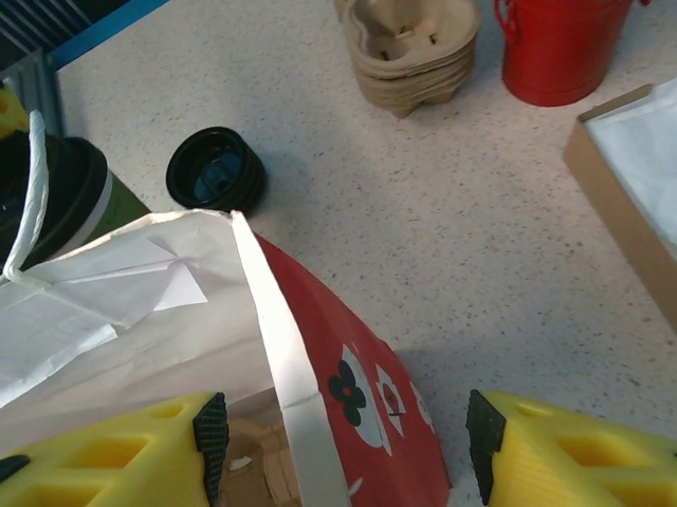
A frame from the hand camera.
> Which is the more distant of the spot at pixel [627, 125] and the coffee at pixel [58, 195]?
The spot at pixel [627, 125]
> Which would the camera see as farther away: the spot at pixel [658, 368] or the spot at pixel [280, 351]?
The spot at pixel [658, 368]
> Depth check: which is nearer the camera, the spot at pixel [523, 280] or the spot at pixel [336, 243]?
The spot at pixel [523, 280]
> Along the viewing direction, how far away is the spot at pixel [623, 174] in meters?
~0.29 metres
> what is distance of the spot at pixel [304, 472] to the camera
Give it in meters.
~0.08 metres
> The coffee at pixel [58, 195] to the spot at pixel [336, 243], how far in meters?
~0.23 metres
